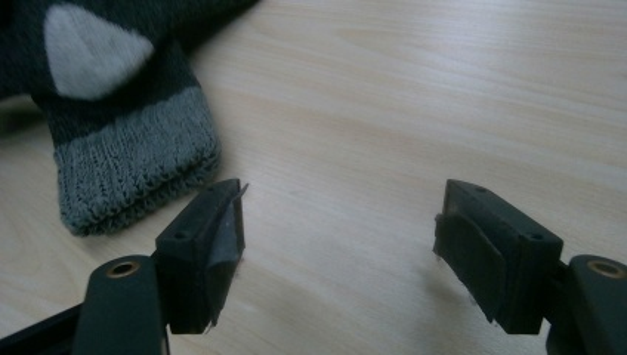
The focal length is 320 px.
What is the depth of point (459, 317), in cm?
10.7
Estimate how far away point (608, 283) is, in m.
0.058
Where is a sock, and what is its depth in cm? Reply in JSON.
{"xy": [136, 139], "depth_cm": 15.8}
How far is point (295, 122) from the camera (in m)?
0.166
